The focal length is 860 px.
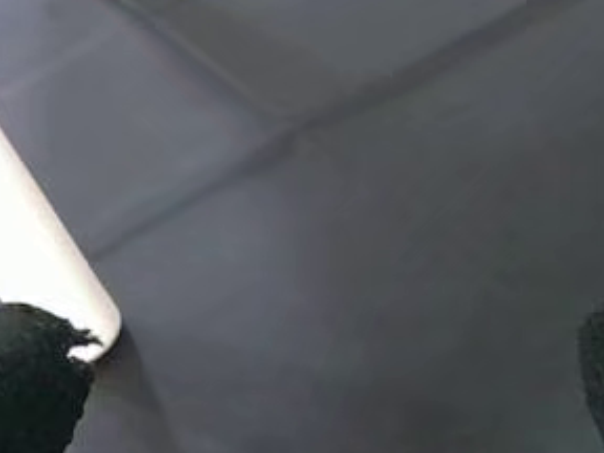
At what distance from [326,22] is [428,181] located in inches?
5.35

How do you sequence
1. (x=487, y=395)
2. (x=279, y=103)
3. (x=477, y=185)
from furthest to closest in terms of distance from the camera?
(x=279, y=103) > (x=477, y=185) > (x=487, y=395)

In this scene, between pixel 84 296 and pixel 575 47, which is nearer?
pixel 84 296

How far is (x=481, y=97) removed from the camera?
0.989 ft

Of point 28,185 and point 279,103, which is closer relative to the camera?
point 28,185

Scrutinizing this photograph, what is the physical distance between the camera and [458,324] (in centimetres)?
22.4

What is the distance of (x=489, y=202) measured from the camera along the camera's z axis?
0.26 m

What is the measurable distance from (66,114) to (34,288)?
0.19 metres

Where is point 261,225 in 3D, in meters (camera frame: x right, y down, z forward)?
(-0.014, 0.000, 0.286)

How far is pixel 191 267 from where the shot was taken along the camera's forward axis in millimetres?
280

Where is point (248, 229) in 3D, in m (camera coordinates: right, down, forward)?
(-0.018, 0.001, 0.287)

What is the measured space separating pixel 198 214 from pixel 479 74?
0.11m

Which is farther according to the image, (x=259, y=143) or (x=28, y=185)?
(x=259, y=143)

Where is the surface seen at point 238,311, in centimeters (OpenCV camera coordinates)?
(-1.9, 2.6, 25.5)

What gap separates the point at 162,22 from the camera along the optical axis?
44.4cm

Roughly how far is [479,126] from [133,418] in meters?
0.15

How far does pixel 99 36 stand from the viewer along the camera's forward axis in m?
0.46

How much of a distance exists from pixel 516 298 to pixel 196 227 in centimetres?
11.9

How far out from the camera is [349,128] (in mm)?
314

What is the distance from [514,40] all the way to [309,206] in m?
0.10

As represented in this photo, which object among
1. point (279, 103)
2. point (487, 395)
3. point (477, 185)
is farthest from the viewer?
point (279, 103)

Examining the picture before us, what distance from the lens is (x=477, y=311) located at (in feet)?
0.74

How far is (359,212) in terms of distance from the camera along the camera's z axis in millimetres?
275
